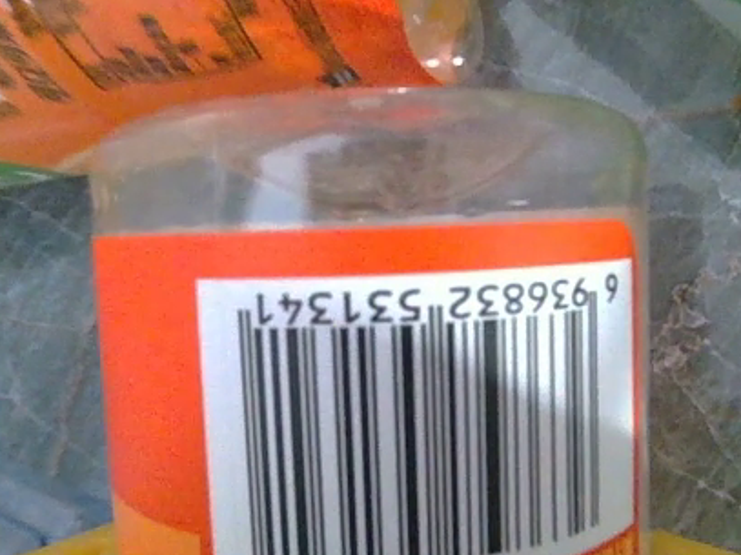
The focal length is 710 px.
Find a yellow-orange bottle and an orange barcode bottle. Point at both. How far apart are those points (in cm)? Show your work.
Yellow-orange bottle: pixel (10, 8), depth ≈ 7.1 cm
Orange barcode bottle: pixel (374, 297), depth ≈ 5.4 cm
Gap across the image ≈ 4.7 cm
Depth gap = 7.1 - 5.4 = 1.7 cm
Total distance = sqrt(gap across the image^2 + depth gap^2) = sqrt(4.7^2 + 1.7^2) = 5.0 cm
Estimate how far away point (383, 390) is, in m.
0.054
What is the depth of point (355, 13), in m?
0.071
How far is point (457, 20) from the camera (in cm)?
8.2
